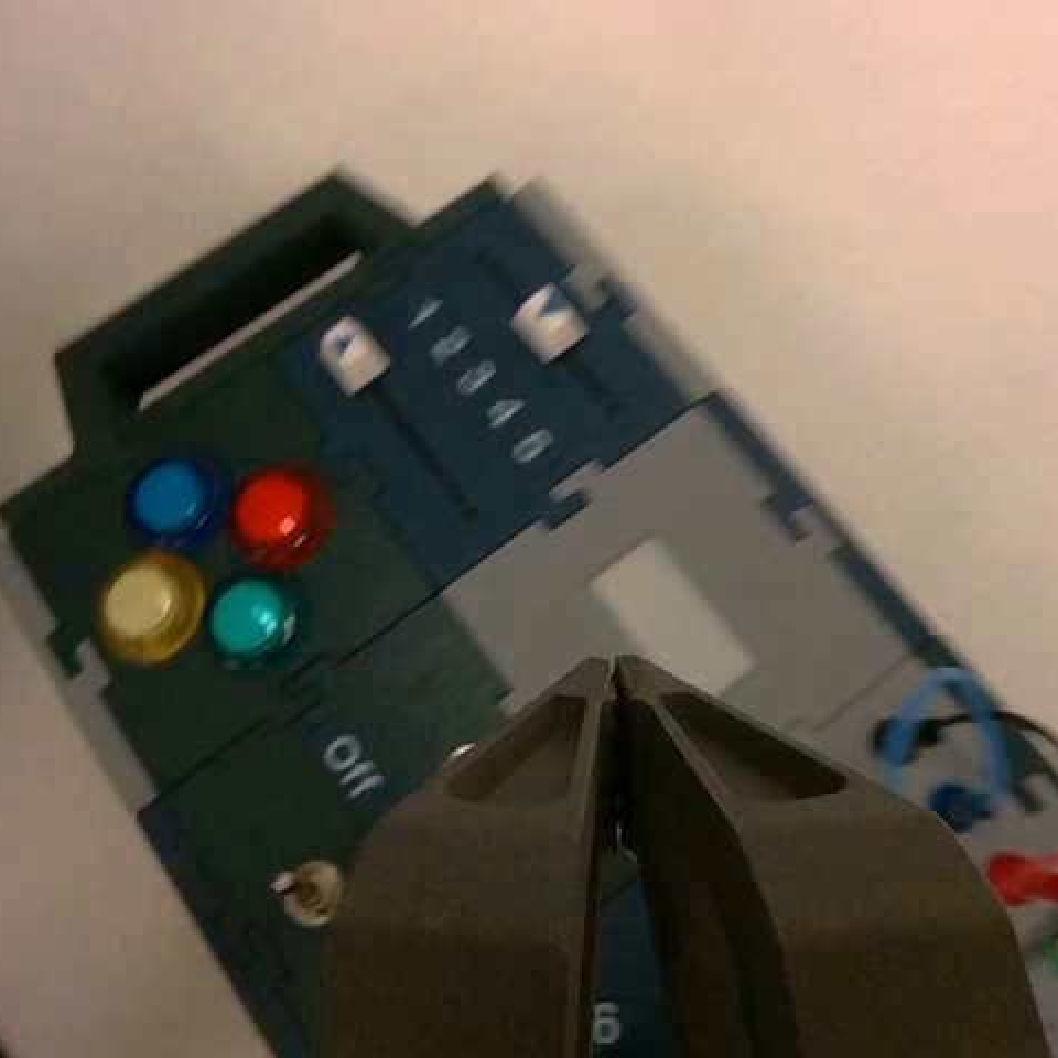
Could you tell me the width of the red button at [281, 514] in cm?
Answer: 3
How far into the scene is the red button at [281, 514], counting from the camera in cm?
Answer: 28
